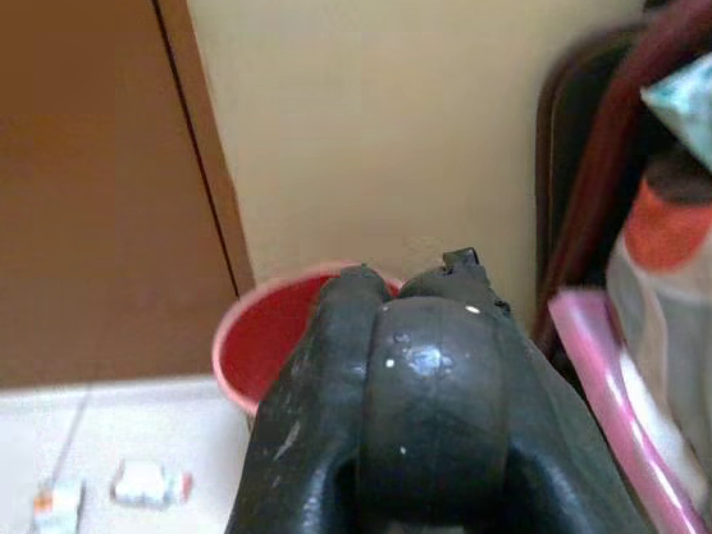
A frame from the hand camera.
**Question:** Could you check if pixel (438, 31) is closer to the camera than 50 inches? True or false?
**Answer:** true

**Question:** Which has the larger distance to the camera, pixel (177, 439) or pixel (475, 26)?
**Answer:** Farther: pixel (177, 439)

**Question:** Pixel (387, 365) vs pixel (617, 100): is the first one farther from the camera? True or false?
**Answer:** false

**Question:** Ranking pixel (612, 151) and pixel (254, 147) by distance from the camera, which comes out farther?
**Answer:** My answer is pixel (254, 147).

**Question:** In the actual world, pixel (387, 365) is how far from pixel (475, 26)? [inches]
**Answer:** Looks like 24.9 inches.

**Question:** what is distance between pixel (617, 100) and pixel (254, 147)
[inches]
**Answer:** 17.6 inches or so.

